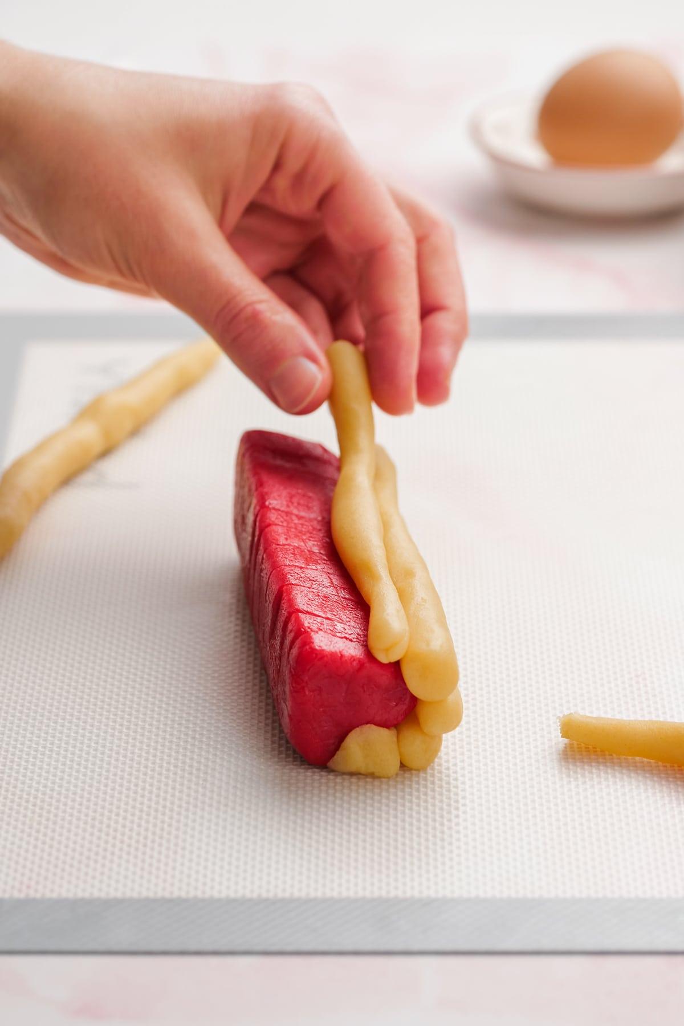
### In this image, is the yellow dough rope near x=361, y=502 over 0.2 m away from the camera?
yep

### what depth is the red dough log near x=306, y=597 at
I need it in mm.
Depth: 500 mm.

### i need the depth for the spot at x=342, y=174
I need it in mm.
588 mm, roughly.

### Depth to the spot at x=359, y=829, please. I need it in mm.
482 mm.

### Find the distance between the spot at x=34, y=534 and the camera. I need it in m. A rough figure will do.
I'd say 0.59 m.

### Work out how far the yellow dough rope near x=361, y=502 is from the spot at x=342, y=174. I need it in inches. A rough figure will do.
That's roughly 5 in.

